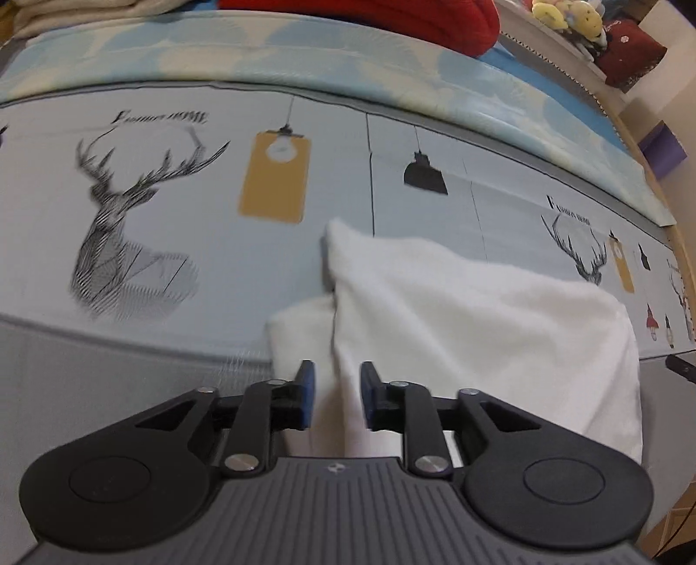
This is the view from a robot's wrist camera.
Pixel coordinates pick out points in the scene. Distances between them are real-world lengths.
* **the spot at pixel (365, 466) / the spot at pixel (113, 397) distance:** 21.8 cm
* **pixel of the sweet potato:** Not in view
